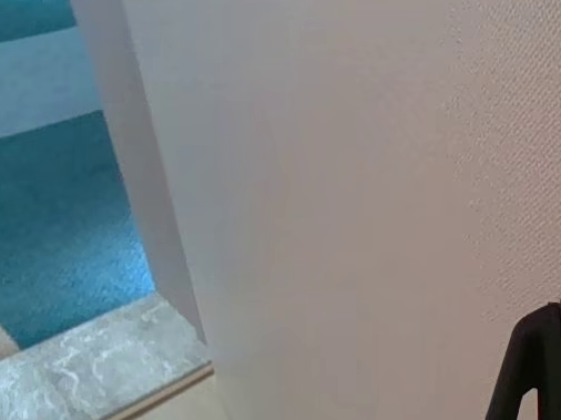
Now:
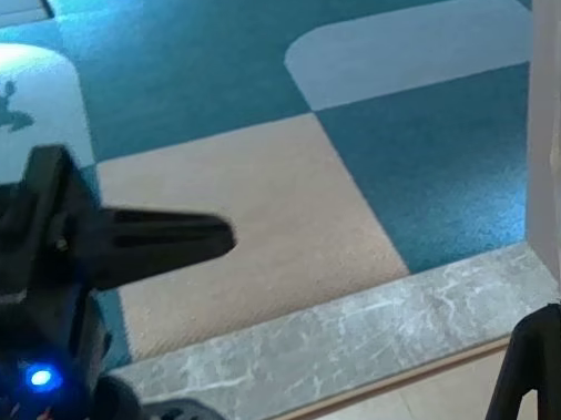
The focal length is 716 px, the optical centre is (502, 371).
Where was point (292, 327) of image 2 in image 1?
out of view
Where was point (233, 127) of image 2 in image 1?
out of view
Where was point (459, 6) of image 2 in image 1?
[59, 40]
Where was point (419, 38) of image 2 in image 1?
[11, 78]
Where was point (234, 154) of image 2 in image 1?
out of view
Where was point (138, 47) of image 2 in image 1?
out of view
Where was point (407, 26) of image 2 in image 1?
out of view
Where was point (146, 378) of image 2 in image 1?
out of view
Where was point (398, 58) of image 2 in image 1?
out of view
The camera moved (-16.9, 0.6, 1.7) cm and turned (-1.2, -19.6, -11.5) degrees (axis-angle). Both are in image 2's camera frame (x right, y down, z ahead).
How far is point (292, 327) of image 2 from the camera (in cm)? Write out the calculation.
In image 1: out of view, so can't triangulate
Depth: about 131.4 cm
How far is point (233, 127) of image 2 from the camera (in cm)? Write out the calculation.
In image 1: out of view, so can't triangulate
Depth: about 177.0 cm
